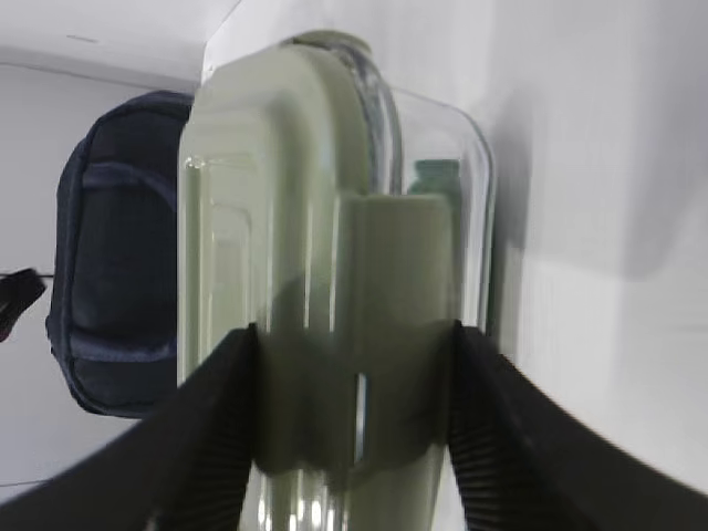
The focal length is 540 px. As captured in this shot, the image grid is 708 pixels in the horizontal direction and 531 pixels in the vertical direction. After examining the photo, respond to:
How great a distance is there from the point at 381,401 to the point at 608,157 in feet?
0.553

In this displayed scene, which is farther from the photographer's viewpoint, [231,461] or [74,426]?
[74,426]

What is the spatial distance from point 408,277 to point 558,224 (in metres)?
0.164

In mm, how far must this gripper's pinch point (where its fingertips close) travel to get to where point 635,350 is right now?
136

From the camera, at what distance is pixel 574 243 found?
0.232 meters

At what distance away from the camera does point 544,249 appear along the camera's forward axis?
246mm

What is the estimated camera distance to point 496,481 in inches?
3.23

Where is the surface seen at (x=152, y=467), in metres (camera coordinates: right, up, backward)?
(-0.025, -0.028, -0.068)

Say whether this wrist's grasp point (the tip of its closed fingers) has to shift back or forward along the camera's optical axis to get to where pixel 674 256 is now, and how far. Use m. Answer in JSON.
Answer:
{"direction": "forward", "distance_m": 0.074}

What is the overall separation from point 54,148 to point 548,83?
39.65 inches

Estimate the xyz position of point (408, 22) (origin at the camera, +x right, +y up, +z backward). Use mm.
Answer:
(34, 145, -355)

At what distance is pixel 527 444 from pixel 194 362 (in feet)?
0.377

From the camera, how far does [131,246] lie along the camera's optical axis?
351 millimetres

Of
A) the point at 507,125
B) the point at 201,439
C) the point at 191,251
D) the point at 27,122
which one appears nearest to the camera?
the point at 201,439

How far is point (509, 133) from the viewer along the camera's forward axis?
26.9cm

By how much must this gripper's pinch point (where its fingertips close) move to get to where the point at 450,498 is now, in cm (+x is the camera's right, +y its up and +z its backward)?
(5.1, -10.9, -16.9)

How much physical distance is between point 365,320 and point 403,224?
0.059 feet

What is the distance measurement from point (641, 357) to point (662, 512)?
165mm

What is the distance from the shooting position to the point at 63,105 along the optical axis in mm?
1022

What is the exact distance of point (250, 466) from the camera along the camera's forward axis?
0.343 feet

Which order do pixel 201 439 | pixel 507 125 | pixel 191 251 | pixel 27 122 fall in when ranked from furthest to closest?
1. pixel 27 122
2. pixel 507 125
3. pixel 191 251
4. pixel 201 439

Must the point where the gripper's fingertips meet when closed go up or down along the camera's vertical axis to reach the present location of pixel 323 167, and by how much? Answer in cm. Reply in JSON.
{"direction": "up", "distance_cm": 3.9}

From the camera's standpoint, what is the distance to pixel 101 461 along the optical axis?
7.0 centimetres

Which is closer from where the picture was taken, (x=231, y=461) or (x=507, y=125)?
(x=231, y=461)

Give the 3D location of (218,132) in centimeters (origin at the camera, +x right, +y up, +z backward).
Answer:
(-3.4, 2.8, -13.3)

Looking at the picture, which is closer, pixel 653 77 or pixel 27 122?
pixel 653 77

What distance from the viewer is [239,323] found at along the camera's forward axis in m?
0.127
